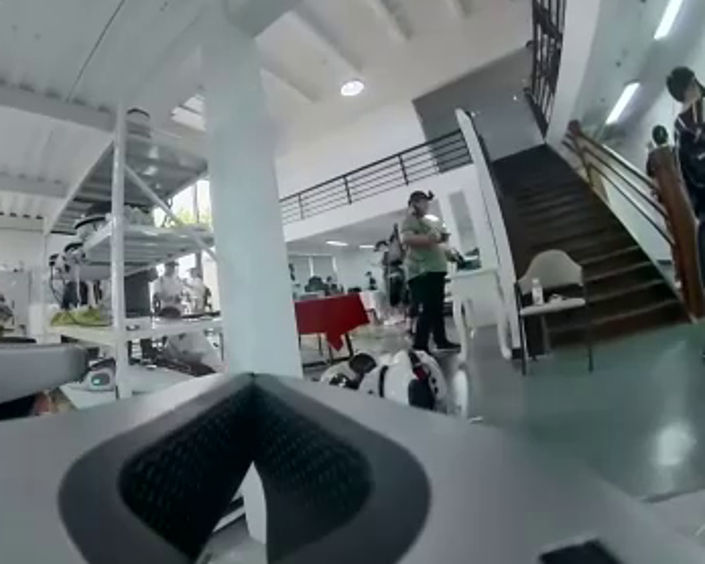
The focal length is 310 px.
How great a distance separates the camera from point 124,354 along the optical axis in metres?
0.825

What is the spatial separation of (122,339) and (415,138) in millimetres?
6231

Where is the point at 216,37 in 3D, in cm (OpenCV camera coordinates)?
(-62.8, -124.5, 113.5)

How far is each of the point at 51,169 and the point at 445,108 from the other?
6.678 metres

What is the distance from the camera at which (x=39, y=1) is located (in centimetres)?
59.1

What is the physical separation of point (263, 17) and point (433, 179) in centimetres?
492.5

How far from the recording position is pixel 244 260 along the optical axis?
1.113m

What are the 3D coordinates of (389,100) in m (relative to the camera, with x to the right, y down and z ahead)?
(0.955, -3.759, 5.924)

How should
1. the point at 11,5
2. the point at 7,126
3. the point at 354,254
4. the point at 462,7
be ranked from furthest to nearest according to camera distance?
the point at 354,254 → the point at 462,7 → the point at 7,126 → the point at 11,5

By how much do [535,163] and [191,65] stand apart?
16.253 feet

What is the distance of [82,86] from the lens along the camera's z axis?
4.266ft

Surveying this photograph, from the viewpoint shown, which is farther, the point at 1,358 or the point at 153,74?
the point at 153,74

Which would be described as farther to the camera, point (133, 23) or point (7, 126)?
point (7, 126)

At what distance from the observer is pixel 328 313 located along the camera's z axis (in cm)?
278.9

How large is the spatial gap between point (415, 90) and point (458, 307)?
5.131 m

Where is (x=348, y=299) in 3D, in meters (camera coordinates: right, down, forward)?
(-0.036, 0.167, 3.039)

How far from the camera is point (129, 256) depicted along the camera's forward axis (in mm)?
1391

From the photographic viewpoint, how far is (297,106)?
6125 mm

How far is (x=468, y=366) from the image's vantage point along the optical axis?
2.418 metres

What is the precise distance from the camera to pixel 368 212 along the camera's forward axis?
20.619 ft

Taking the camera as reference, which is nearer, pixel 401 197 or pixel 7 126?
pixel 7 126

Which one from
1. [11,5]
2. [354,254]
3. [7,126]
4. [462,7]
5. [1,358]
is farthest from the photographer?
[354,254]

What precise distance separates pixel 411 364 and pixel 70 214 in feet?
7.338
